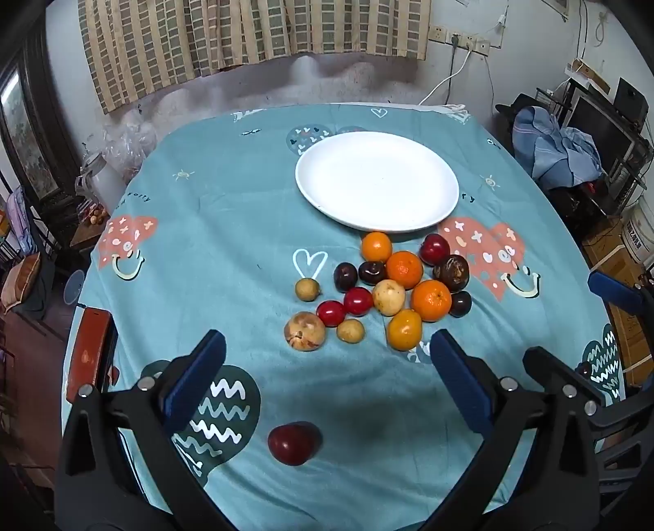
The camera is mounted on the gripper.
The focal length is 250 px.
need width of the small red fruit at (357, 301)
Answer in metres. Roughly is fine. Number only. 0.03
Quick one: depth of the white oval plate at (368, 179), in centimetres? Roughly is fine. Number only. 39
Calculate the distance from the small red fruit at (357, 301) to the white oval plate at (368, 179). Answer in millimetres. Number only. 224
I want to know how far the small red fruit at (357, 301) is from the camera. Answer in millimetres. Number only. 255
